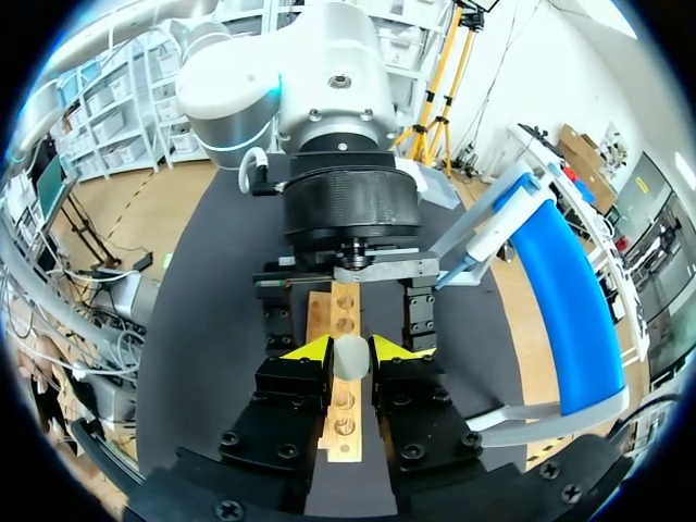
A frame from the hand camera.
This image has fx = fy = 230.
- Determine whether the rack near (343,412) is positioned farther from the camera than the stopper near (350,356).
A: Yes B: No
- A: Yes
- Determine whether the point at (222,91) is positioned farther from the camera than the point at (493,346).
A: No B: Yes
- A: No
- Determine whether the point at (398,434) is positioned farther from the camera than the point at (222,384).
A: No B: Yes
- A: No
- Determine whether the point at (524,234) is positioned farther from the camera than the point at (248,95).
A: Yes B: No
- A: Yes
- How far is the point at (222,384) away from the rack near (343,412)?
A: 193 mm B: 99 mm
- A: 193 mm
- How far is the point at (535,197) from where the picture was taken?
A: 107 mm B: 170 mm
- B: 170 mm
